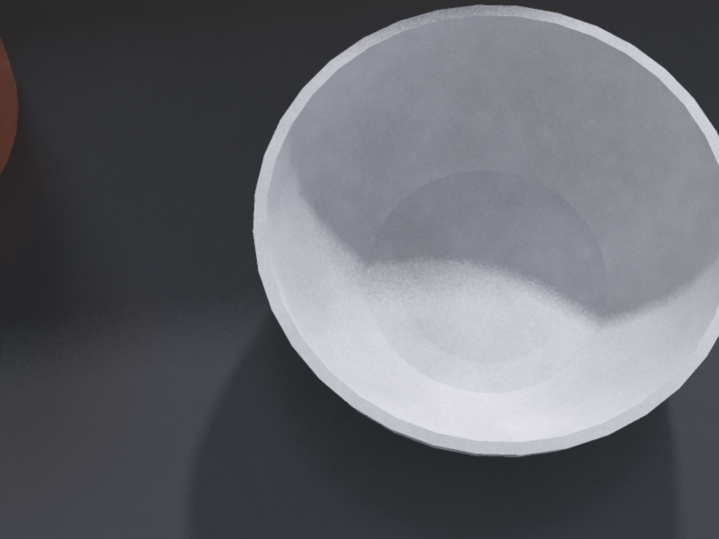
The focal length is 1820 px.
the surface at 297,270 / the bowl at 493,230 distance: 6 centimetres
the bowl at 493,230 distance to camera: 47 centimetres
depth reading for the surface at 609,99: 46 centimetres
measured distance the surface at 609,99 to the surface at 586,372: 7 centimetres
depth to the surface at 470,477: 45 centimetres
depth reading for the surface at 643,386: 43 centimetres
